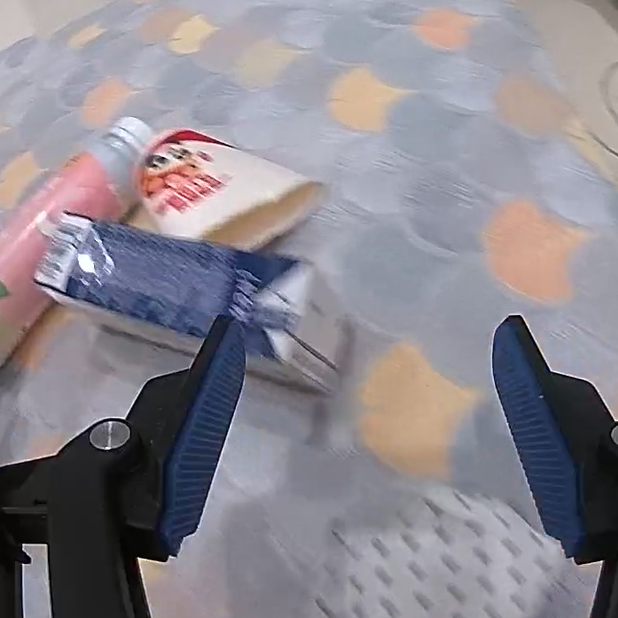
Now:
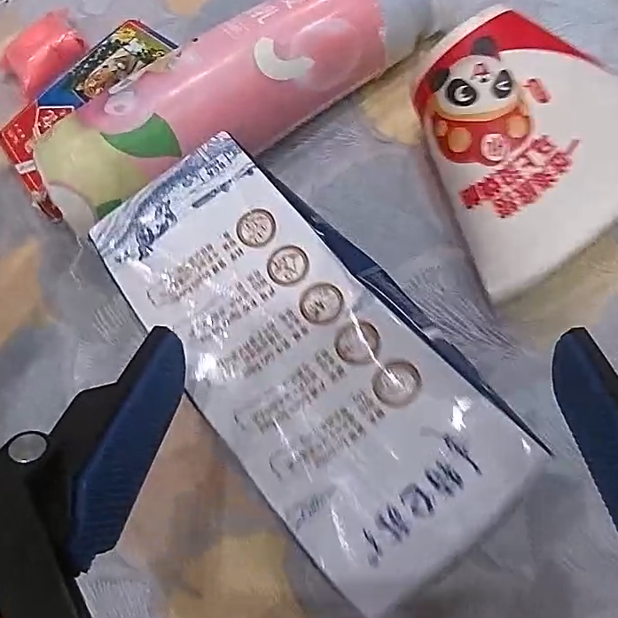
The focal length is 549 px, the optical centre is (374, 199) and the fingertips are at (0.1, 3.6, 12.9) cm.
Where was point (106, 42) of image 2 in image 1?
out of view
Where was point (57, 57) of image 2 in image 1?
out of view
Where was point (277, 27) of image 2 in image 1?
[48, 202]
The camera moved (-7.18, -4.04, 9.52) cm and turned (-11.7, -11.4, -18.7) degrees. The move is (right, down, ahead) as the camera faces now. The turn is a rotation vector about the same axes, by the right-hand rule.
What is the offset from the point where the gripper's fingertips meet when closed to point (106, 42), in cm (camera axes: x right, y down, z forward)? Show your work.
Match in image 1: out of view, so can't triangulate
Estimated depth ≈ 23.4 cm
Right of the camera ≈ -12.9 cm
Down from the camera ≈ -7.6 cm
Offset = (right, down, depth) - fingertips = (-12.9, -7.6, 23.4) - (0.1, 3.6, 12.9) = (-13.0, -11.2, 10.5) cm
Between the fingers? no
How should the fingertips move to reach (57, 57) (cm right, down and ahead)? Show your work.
Match in image 1: out of view, so can't triangulate
Estimated depth ≈ 23.1 cm
Right of the camera ≈ -15.6 cm
Down from the camera ≈ -7.0 cm
Offset = (right, down, depth) - fingertips = (-15.6, -7.0, 23.1) - (0.1, 3.6, 12.9) = (-15.7, -10.6, 10.2) cm
Between the fingers? no
